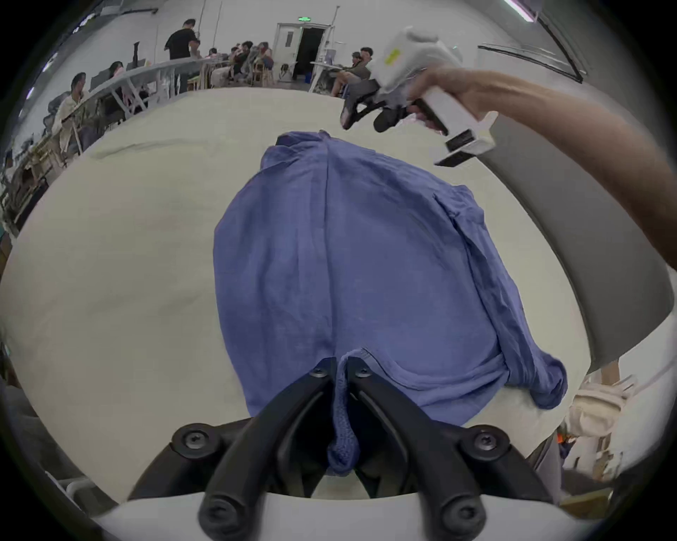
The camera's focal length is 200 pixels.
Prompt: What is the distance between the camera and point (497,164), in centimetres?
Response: About 86.8 centimetres

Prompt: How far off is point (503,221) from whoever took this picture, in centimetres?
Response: About 43.2 centimetres

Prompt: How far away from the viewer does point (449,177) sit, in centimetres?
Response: About 45.7 centimetres

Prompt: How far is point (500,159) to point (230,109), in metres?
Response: About 1.400 metres

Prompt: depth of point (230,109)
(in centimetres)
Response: About 41.9 centimetres

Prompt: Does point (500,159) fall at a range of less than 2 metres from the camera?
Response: Yep

